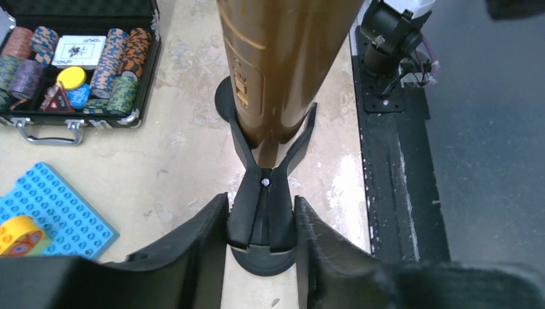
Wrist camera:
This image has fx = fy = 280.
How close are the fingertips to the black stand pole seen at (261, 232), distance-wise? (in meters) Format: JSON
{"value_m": 0.026}

